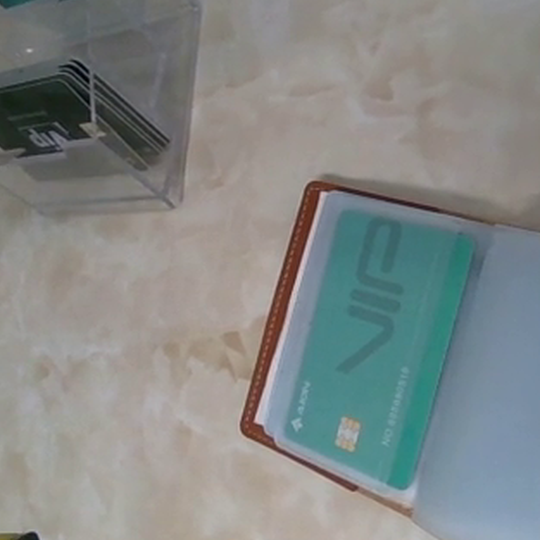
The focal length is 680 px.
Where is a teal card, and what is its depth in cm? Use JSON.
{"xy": [382, 347], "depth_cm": 23.0}
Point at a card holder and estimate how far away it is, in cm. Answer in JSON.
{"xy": [511, 408], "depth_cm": 20.1}
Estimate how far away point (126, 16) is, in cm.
29.3
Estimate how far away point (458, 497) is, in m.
0.205
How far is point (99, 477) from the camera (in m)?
0.320
